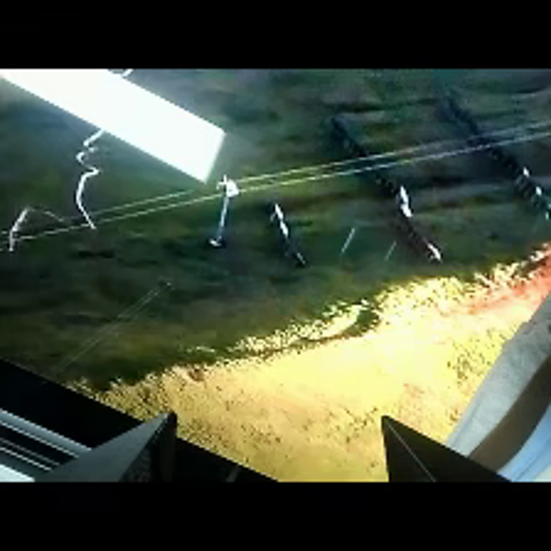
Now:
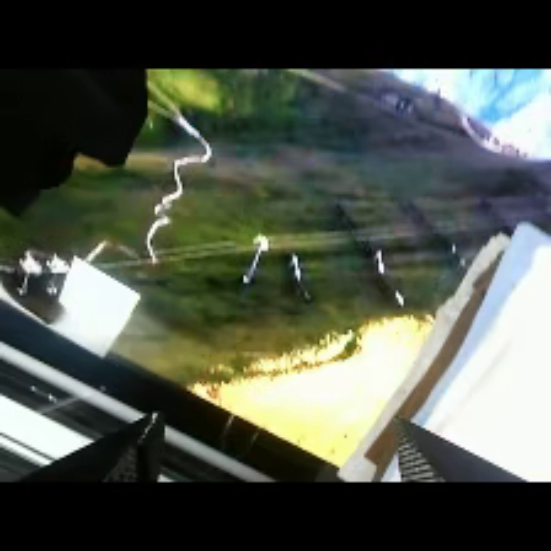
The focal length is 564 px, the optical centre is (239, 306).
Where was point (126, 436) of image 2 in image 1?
on the gripper
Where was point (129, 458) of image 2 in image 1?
on the gripper
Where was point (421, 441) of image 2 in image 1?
on the gripper
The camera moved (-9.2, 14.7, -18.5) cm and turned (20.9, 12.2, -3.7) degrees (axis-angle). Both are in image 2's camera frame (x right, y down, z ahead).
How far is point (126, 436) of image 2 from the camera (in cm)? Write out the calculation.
Match in image 1: it moves with the camera, so can't triangulate
Depth by eye ≈ 14.0 cm
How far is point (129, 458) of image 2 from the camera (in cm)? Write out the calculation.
Match in image 1: it moves with the camera, so can't triangulate
Depth by eye ≈ 13.5 cm
